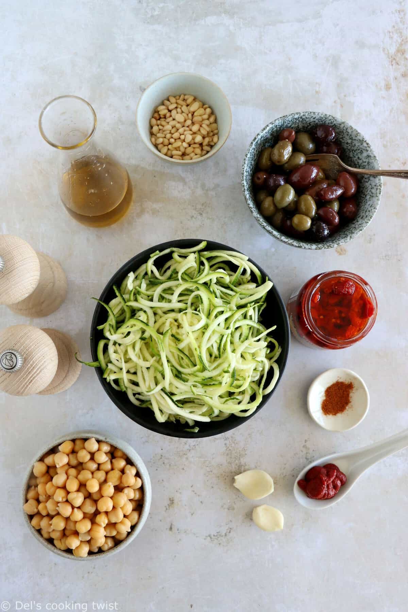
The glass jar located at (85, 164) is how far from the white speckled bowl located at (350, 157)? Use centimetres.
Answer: 24.2
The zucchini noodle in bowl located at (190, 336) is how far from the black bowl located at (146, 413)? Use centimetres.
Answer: 8.6
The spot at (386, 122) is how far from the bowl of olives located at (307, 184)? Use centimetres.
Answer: 14.5
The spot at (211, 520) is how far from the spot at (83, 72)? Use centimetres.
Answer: 45.9
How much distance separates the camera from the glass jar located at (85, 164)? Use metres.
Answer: 0.537
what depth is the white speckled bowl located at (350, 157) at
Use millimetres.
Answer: 569
